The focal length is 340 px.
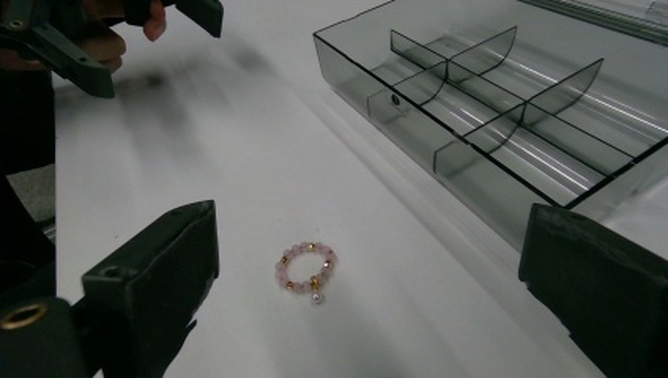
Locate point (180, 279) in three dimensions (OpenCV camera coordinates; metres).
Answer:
(-0.031, 0.018, 0.069)

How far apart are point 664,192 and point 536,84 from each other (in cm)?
9.6

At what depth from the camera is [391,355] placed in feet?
0.442

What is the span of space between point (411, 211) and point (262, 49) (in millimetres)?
231

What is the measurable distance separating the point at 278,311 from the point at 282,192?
7.0 cm

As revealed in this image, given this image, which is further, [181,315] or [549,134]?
[549,134]

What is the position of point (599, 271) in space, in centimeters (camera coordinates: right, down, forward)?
(5.2, 1.6, 6.6)

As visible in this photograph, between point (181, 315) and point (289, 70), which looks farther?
point (289, 70)

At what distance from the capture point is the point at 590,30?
0.195m

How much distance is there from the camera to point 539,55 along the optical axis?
8.98 inches

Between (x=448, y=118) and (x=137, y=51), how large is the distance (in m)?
0.337

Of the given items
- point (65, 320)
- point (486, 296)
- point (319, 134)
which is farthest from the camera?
point (319, 134)

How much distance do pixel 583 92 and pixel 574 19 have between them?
0.139 feet

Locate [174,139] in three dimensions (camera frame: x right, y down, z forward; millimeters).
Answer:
(-118, -37, 253)

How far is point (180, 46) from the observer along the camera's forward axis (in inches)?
14.08

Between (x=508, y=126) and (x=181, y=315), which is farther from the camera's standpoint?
(x=508, y=126)

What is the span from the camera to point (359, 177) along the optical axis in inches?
7.78

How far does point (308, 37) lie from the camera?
0.325 meters

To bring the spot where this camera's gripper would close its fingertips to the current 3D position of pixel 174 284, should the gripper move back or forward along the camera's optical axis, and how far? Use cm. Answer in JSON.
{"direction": "back", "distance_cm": 4.6}

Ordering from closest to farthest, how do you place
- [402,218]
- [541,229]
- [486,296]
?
[541,229] < [486,296] < [402,218]

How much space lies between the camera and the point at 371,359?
0.442ft

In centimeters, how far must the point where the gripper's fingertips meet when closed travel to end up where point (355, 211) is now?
7.0

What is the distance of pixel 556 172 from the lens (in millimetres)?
173

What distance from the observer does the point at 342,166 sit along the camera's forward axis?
0.206 m

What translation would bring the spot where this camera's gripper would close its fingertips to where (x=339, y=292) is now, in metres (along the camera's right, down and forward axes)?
(-0.006, 0.040, 0.043)

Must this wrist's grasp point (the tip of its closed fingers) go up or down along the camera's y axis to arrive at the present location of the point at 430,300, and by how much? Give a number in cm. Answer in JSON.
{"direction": "down", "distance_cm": 4.1}

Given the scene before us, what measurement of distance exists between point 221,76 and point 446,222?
23.5cm
